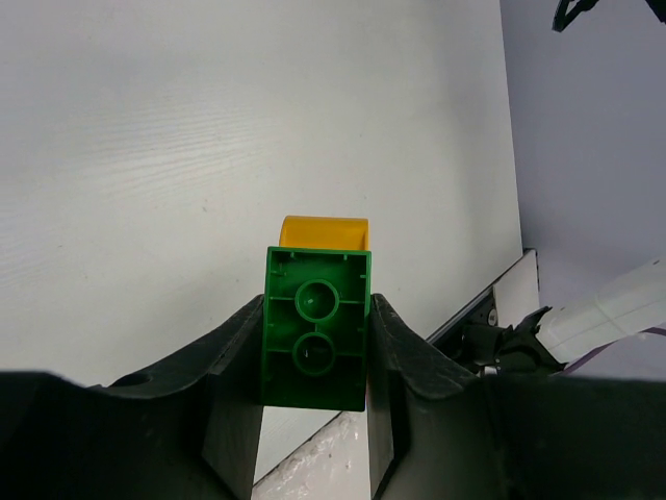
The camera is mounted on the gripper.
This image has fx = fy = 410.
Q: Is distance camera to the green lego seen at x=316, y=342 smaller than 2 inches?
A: no
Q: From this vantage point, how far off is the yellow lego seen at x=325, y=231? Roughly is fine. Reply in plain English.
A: Close to 6 inches.
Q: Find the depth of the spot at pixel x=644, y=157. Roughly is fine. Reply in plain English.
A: 25 inches or so.
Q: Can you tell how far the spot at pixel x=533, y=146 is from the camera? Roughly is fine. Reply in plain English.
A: Somewhere near 29 inches.
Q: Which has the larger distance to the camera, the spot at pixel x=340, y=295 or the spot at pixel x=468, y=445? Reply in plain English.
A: The spot at pixel x=340, y=295 is further.
